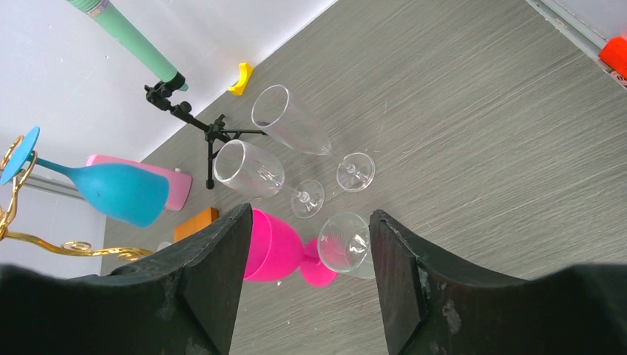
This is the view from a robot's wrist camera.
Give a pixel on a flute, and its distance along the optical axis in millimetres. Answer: (292, 122), 348 mm
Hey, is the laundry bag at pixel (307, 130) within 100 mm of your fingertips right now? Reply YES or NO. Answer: Laundry bag not visible.
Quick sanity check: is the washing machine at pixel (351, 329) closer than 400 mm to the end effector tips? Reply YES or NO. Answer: Not in the image.
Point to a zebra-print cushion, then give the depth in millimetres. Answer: Zebra-print cushion not visible.
